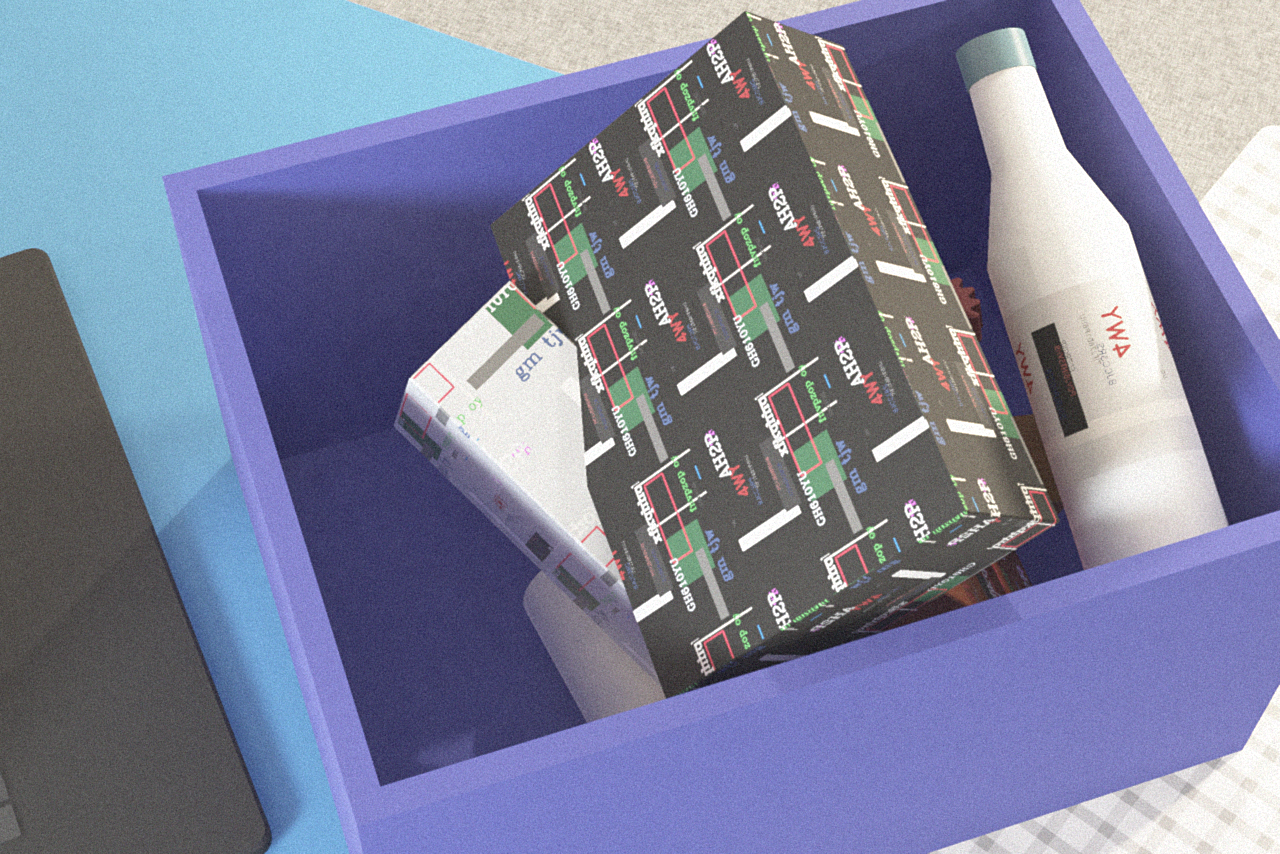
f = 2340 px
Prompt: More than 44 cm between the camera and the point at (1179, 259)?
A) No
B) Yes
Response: B)

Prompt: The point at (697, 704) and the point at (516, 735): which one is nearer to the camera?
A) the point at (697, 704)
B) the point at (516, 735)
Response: A)

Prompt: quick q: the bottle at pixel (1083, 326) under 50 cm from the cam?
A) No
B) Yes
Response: A)

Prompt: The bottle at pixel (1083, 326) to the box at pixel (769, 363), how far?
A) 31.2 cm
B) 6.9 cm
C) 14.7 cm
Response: C)

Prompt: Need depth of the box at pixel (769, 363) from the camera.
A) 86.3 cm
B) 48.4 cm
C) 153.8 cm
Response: A)

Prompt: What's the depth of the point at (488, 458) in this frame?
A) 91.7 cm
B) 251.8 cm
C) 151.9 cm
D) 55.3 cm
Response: A)

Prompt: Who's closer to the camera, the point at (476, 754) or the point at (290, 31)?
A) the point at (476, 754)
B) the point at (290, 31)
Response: A)

